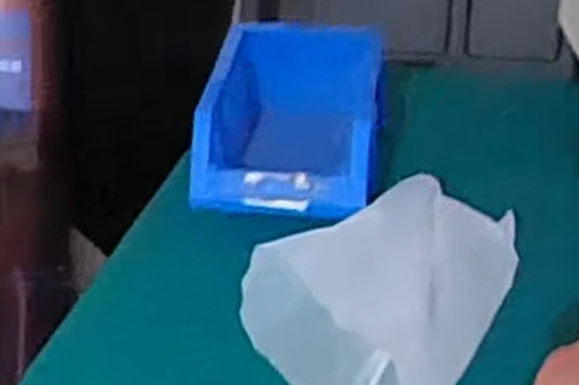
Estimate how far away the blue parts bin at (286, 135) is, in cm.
72.7
